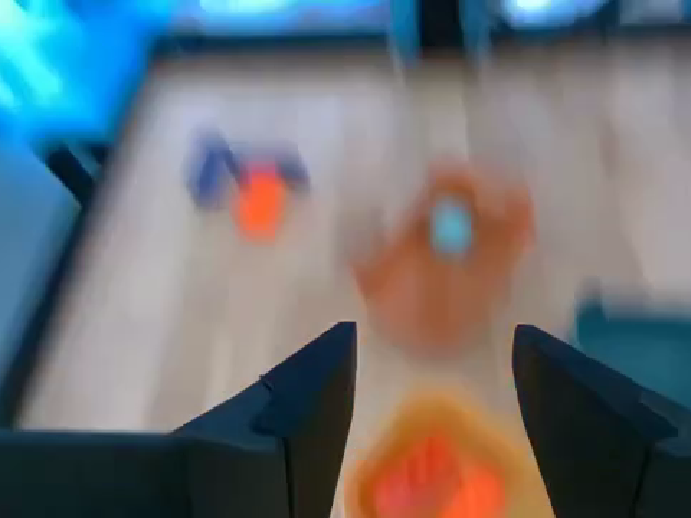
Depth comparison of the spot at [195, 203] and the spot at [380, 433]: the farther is the spot at [195, 203].
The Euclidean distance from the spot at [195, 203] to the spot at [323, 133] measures 16.2 cm.
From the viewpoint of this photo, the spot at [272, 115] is 56.9 cm away.
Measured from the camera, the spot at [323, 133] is 54.5 cm away.
